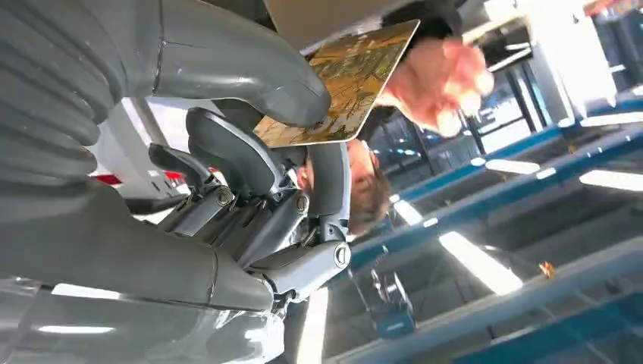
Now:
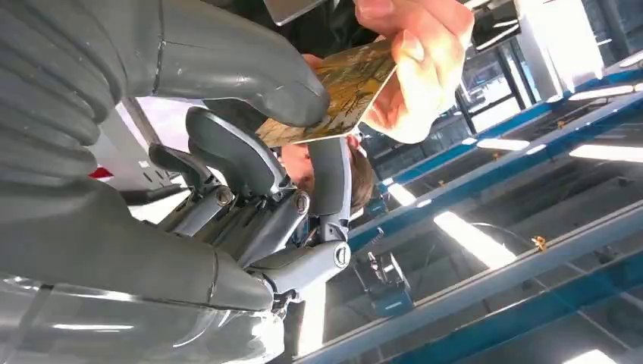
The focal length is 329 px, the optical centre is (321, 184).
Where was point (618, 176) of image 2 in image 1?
[630, 205]
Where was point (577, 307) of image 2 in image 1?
[586, 339]
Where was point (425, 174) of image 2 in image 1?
[432, 192]
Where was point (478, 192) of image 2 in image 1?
[486, 214]
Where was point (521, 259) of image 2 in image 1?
[528, 285]
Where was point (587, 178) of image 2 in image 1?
[597, 205]
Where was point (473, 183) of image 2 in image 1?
[481, 204]
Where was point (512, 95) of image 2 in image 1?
[523, 117]
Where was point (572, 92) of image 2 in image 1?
[584, 118]
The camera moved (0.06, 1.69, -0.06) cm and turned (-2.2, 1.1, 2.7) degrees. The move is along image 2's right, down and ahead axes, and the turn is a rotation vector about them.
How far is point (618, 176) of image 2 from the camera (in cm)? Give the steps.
Match in image 1: (630, 205)
Lens distortion: small
With the camera's turn undone = (630, 205) rotated by (2.2, -1.1, -2.7) degrees = (618, 178)
Disparity in y = 178 - 176 = 2 px, too small to triangulate
Depth ≈ 344.5 cm
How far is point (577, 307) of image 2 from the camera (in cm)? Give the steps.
Match in image 1: (586, 339)
Lens distortion: small
With the camera's turn undone = (586, 339) rotated by (2.2, -1.1, -2.7) degrees = (578, 310)
Disparity in y = 310 - 307 = 3 px, too small to triangulate
Depth ≈ 204.1 cm
